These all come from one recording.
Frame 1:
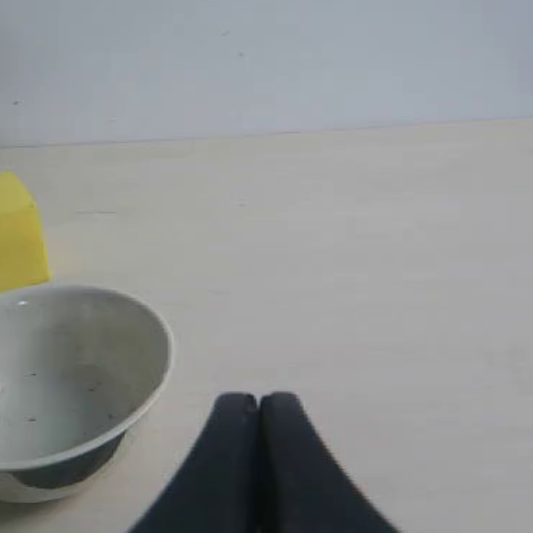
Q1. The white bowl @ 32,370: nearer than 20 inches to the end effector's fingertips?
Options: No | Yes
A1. Yes

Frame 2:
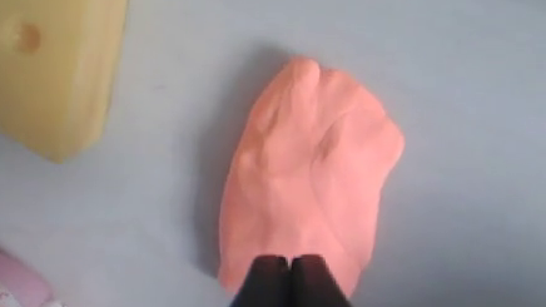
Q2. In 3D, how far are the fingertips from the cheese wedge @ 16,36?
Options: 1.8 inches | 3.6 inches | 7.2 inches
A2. 3.6 inches

